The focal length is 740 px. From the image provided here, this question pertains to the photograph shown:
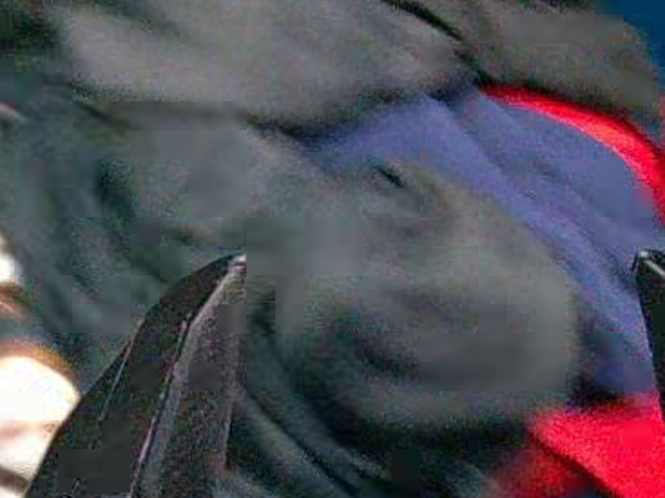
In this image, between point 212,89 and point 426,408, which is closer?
point 426,408

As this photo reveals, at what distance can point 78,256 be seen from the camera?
0.528 feet

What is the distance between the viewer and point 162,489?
78 mm

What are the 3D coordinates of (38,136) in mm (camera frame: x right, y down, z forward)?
(-70, -27, 175)

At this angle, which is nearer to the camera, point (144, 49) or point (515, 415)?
point (515, 415)

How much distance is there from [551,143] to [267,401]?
0.101 metres

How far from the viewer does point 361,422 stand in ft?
0.448

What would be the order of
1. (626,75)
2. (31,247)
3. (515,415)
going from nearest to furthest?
1. (515,415)
2. (31,247)
3. (626,75)

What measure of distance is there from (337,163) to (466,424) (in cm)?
6.8

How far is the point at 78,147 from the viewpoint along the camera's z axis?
171mm

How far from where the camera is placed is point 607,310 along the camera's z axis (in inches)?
5.99

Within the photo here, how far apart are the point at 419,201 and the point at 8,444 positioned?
0.306 ft

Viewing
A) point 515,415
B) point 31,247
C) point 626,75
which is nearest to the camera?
point 515,415

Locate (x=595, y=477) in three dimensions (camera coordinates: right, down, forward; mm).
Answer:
(48, 42, 136)

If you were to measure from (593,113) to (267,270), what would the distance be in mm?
114

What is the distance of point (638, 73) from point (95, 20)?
15.6cm

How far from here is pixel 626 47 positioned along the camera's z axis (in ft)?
0.711

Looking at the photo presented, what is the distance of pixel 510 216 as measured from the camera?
0.516 ft

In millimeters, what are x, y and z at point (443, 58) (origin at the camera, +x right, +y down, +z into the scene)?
(29, -50, 188)

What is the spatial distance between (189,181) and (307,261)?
3.4cm

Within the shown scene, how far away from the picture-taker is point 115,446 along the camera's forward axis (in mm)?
78

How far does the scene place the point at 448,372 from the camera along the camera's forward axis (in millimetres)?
136
